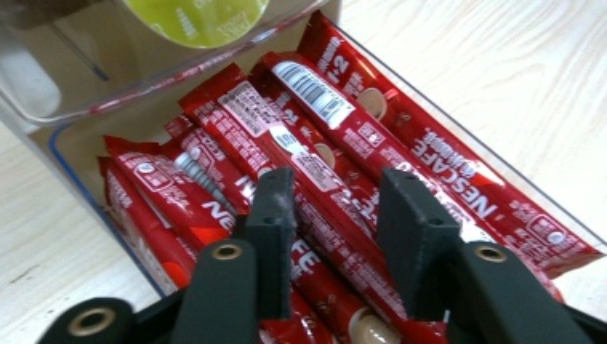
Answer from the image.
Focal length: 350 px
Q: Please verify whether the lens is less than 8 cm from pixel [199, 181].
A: no
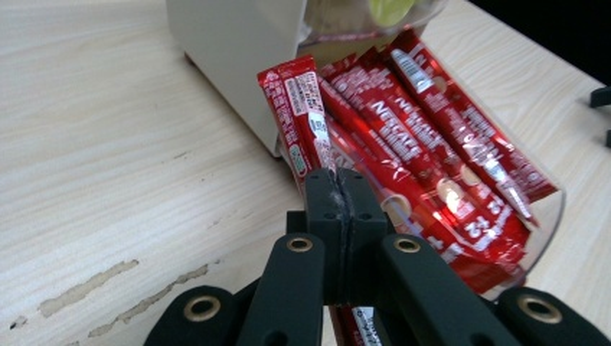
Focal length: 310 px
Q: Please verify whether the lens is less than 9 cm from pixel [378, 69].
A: no
